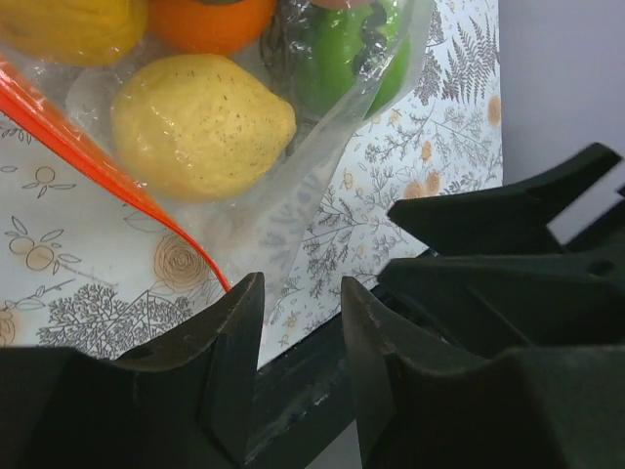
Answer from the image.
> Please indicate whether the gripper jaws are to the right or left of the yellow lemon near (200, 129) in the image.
right
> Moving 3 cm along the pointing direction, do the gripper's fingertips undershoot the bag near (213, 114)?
yes
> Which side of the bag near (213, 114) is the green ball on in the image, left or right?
right
